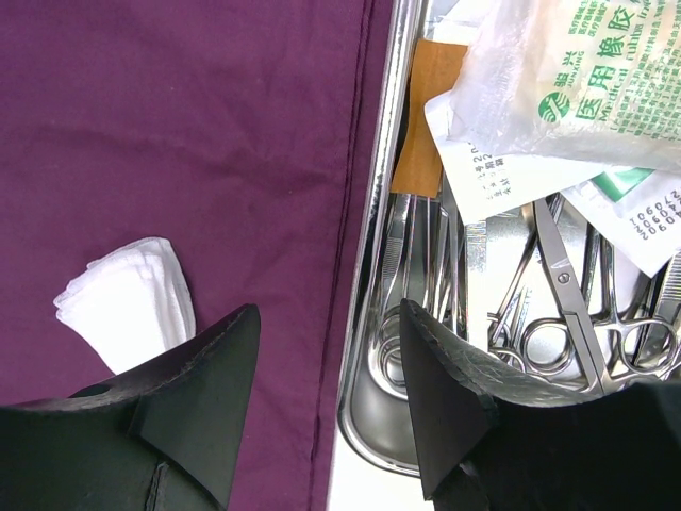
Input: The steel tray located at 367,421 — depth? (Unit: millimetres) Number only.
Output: 199
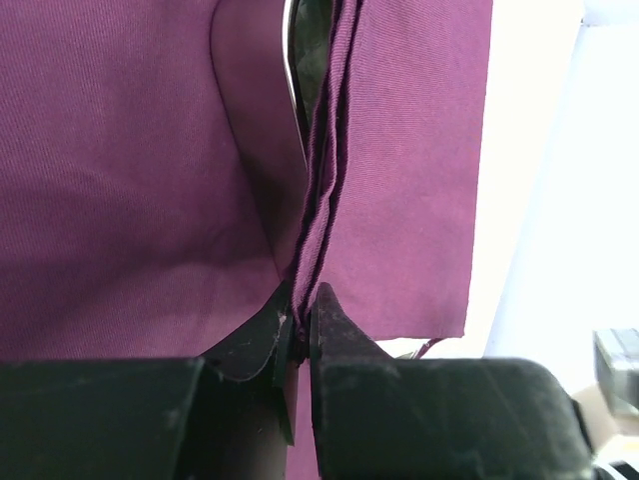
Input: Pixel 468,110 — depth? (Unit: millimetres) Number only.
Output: 224
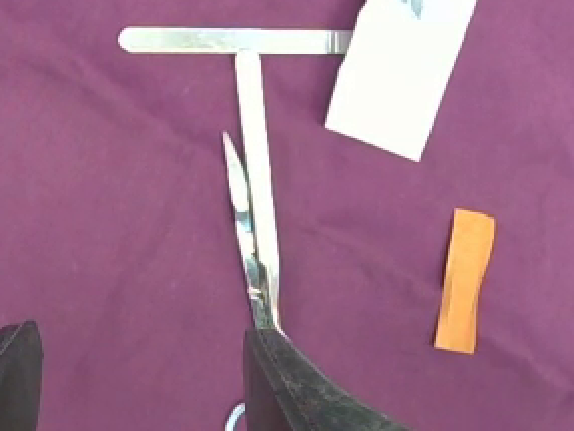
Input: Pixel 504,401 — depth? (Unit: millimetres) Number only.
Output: 364
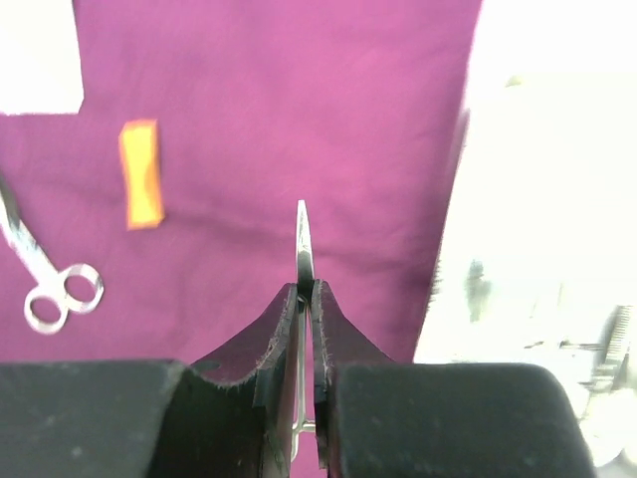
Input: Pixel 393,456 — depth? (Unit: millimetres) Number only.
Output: 29
